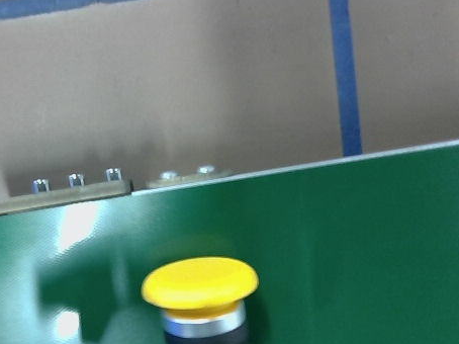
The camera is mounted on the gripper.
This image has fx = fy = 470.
how long the yellow-capped push-button seen at (209, 284) is?
Somewhere around 43 millimeters.

